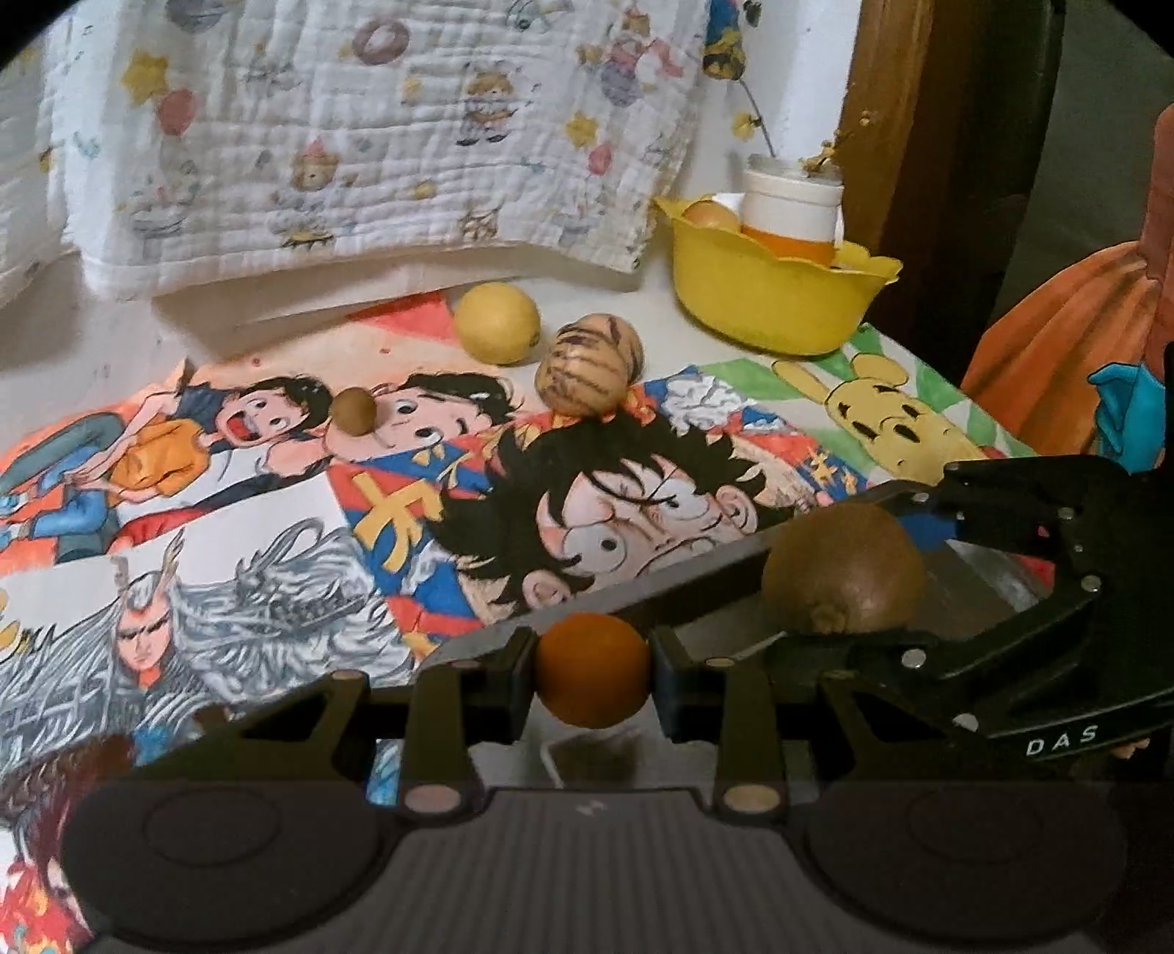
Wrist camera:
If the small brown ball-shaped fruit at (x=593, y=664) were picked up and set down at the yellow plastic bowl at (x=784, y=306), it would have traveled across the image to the right.
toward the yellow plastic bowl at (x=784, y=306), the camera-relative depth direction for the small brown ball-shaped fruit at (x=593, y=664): farther
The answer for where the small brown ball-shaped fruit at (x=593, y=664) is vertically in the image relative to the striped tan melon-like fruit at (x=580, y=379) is down.
